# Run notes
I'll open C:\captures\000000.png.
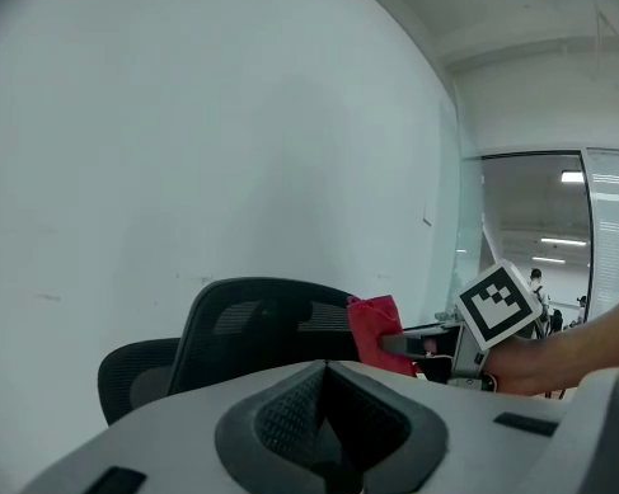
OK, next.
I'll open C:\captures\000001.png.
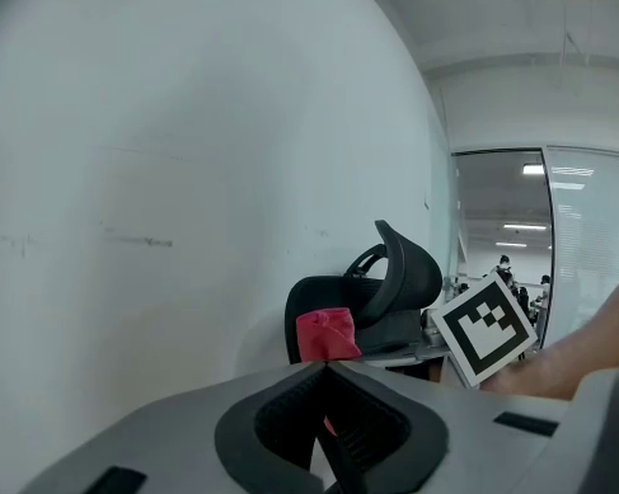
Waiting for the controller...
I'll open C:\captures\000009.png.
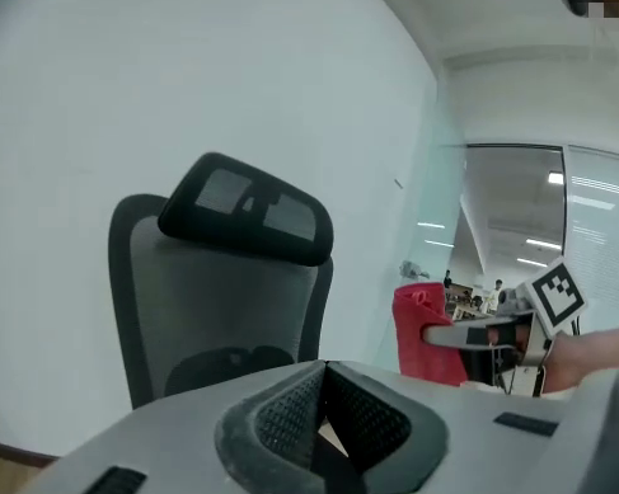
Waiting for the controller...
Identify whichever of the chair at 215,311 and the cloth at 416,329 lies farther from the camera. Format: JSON {"estimate": "chair"}
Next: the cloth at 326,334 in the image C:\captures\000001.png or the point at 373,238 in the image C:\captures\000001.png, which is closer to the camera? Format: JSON {"estimate": "cloth at 326,334 in the image C:\\captures\\000001.png"}
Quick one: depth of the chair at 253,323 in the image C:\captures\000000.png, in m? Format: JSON {"estimate_m": 0.235}
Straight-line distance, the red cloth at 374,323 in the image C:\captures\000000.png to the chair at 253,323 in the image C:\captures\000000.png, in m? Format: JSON {"estimate_m": 0.162}
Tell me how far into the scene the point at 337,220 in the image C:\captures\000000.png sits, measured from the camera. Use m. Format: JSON {"estimate_m": 0.475}
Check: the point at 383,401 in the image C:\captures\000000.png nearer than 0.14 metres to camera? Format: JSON {"estimate": true}
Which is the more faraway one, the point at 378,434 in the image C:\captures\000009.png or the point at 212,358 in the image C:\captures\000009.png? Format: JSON {"estimate": "point at 212,358 in the image C:\\captures\\000009.png"}
